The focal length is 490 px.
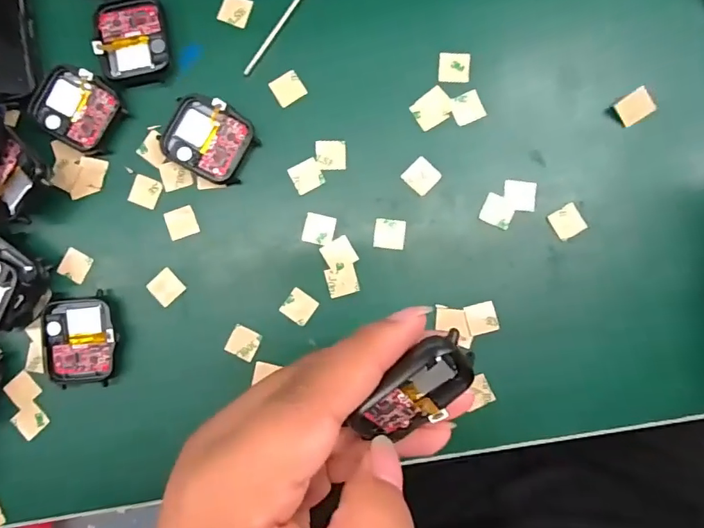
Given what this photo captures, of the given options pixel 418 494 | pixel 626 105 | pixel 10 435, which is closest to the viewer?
pixel 10 435

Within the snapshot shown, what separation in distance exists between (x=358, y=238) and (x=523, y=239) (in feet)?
0.28

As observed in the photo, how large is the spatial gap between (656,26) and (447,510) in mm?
294

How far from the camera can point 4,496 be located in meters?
0.24

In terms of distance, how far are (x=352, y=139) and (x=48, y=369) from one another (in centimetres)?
19.8

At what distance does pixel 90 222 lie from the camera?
24.6cm

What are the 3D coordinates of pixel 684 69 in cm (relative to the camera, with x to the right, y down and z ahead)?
(17.2, -10.4, 28.3)

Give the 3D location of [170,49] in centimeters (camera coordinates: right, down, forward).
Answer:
(-9.6, -11.4, 24.3)

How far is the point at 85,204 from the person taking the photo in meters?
0.24

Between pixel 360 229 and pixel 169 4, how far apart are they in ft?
0.52

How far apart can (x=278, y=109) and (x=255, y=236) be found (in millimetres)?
69

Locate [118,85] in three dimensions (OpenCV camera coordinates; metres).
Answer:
(-0.123, -0.094, 0.239)

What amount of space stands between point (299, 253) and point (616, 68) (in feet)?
0.64

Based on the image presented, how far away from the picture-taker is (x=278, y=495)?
0.450 ft

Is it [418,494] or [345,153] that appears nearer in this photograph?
[345,153]

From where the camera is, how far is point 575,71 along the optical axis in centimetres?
27.4

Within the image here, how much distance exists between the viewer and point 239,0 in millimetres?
252

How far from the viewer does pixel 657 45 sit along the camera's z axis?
280mm

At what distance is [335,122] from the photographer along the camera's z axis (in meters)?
0.26

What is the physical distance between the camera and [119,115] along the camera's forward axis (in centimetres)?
23.9

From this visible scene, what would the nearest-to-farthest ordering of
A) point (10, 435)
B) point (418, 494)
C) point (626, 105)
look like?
point (10, 435), point (626, 105), point (418, 494)

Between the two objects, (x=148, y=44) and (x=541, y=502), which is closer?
(x=148, y=44)

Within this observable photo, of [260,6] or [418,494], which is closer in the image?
[260,6]
